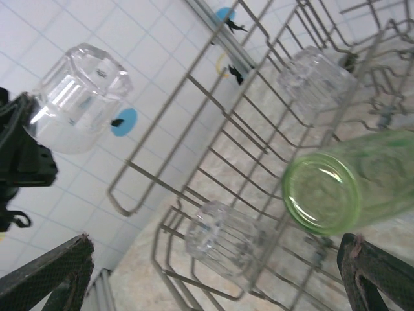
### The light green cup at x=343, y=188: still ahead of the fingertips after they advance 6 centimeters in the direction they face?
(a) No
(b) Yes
(b) Yes

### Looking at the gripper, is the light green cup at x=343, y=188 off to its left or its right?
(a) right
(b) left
(a) right

